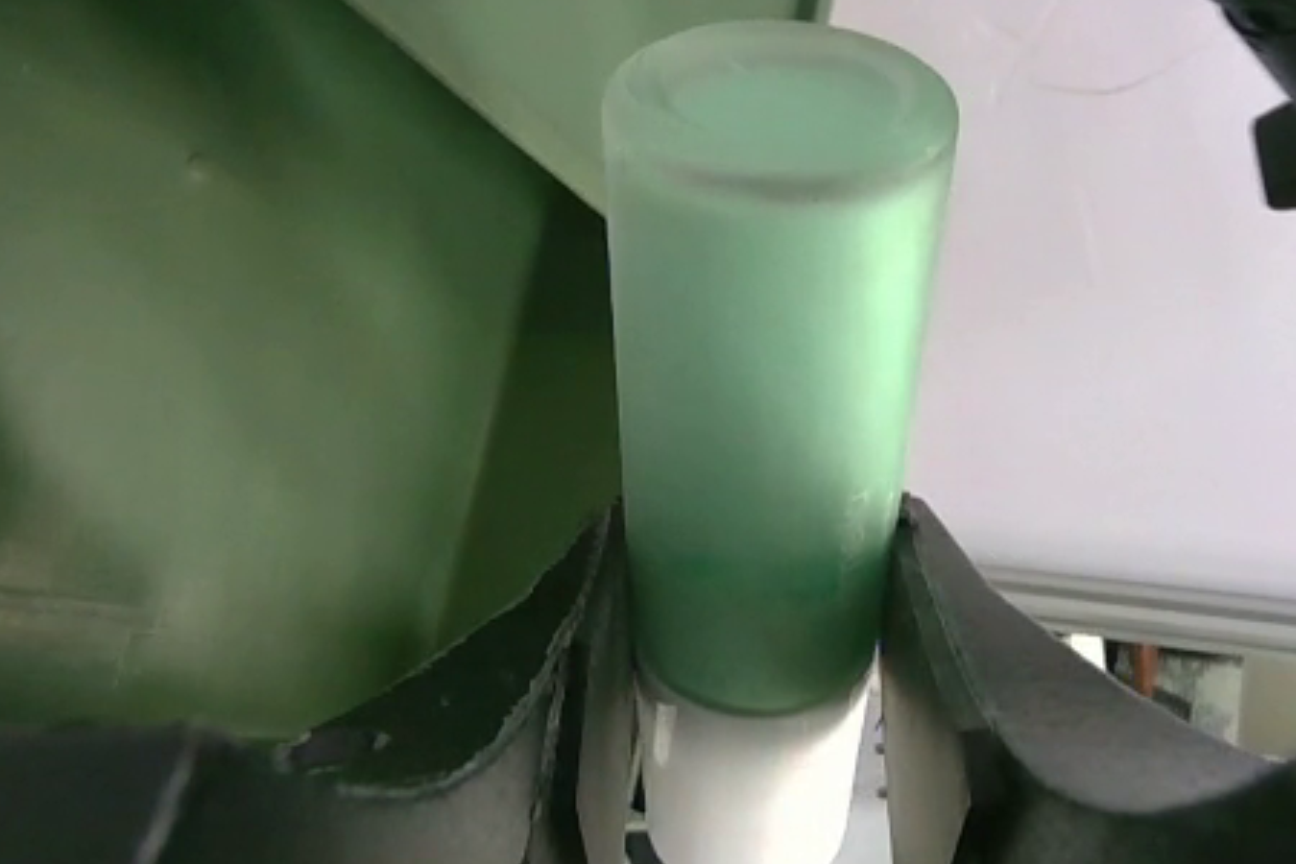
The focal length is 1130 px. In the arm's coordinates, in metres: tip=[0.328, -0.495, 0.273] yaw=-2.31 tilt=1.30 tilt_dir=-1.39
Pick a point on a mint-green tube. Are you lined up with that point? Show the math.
Mint-green tube: pixel (776, 378)
Spot straight below the gripper: (207, 489)
Gap right in the picture ~ -0.045 m, after correcting for the viewing angle (in raw pixels, the point is right of the landing spot)
Gap up in the picture ~ 0.018 m
Picture right, in the arm's axes = (cos(yaw), sin(yaw)) = (cos(-2.31), sin(-2.31)) = (-0.674, -0.739)
Picture up, in the arm's axes = (-sin(yaw), cos(yaw)) = (0.739, -0.674)
Move = gap right * picture right + gap up * picture up = -0.045 * (-0.674, -0.739) + 0.018 * (0.739, -0.674) = (0.044, 0.021) m
Goal = tip + move = (0.328, -0.495) + (0.044, 0.021) = (0.372, -0.474) m
Length of the move = sqrt(0.044**2 + 0.021**2) = 0.049 m
Lined up (within 0.02 m)? 0.049 >= 0.02, so no
